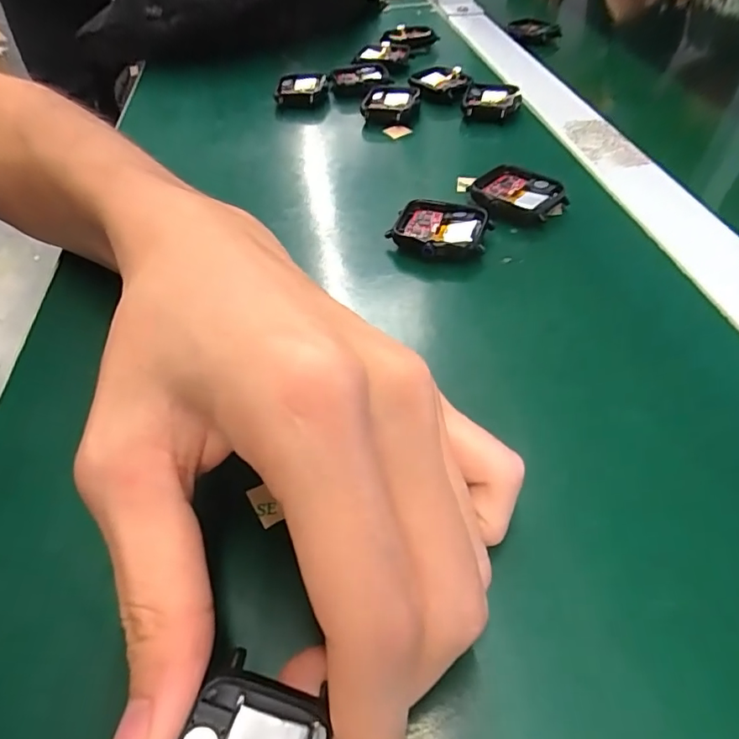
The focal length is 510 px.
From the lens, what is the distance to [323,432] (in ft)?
0.307

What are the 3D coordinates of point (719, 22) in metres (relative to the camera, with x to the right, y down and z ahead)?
(0.790, -0.784, 1.156)

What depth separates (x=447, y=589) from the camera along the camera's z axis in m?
0.106

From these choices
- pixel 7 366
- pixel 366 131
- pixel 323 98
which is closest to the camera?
pixel 366 131

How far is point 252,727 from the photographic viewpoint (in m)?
0.110

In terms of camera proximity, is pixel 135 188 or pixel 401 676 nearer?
pixel 401 676

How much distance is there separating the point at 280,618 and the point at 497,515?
0.224 ft

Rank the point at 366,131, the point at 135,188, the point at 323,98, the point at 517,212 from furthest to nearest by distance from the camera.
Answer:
the point at 323,98
the point at 366,131
the point at 517,212
the point at 135,188

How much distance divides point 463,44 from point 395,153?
0.592ft

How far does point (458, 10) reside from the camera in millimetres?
521

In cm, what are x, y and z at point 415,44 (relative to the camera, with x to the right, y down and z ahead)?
(4.0, -28.3, 44.7)

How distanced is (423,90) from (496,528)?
1.127 feet

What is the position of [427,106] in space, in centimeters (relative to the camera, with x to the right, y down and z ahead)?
(4.3, -19.5, 37.9)

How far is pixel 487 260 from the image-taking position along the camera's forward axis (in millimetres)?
247

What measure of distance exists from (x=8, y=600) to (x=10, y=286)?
1855 millimetres

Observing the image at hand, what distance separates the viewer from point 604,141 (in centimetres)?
32.2

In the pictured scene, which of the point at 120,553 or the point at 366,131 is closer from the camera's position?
the point at 120,553

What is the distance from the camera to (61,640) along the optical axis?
143mm

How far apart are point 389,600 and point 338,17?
52.1cm

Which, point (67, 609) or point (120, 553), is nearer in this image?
point (120, 553)

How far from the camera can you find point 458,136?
1.198ft

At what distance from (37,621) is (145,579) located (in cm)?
6.7

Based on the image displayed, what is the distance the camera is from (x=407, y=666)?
0.311 feet
